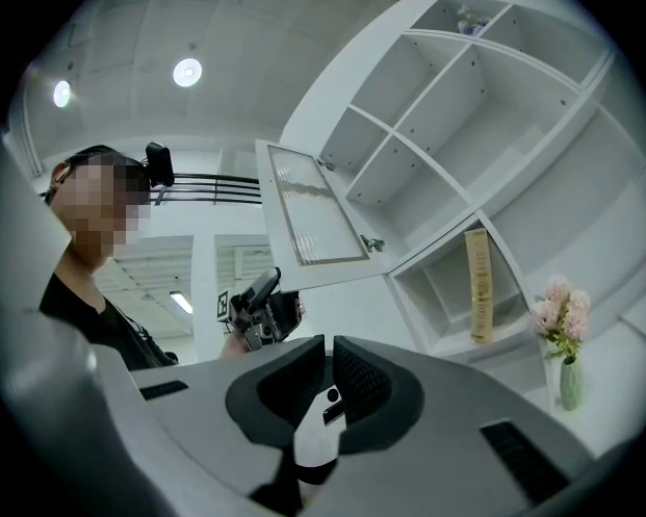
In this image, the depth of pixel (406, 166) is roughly 19.8 in.
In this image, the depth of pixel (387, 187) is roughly 22.9 in.
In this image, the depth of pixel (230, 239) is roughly 63.5 in.
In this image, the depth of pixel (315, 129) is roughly 47.4 in.
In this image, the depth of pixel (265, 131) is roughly 126.9 in.
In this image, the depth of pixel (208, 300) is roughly 45.6 in.
